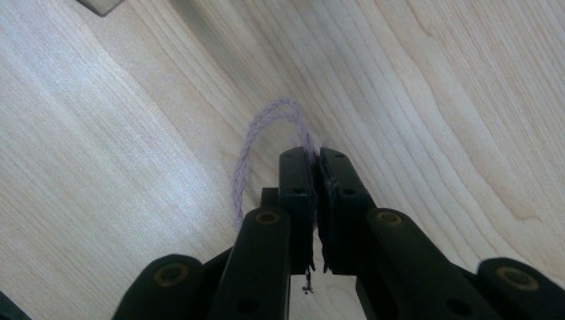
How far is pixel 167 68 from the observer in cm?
14.2

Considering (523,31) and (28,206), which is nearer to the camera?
(28,206)

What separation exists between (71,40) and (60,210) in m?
0.08

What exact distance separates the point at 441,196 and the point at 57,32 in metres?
0.22

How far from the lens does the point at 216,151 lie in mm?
150

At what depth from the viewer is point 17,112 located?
0.14 m

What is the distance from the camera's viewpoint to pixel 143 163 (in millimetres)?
145

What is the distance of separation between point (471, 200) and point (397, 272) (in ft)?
0.49

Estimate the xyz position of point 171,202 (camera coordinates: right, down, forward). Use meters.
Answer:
(-0.057, 0.022, 0.149)

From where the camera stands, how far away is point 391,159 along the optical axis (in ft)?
0.54

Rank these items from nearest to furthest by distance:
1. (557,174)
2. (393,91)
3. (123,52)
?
(123,52) < (393,91) < (557,174)

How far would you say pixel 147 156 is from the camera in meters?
0.14

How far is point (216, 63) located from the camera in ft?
0.47

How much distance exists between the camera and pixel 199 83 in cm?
14.5

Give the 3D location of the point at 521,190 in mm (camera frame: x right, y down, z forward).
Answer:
(149, 19, 179)

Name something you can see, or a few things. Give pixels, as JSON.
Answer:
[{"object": "thin lilac braided cord", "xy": [252, 134]}]

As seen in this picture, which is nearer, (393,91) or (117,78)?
(117,78)

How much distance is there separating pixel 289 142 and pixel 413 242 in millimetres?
97
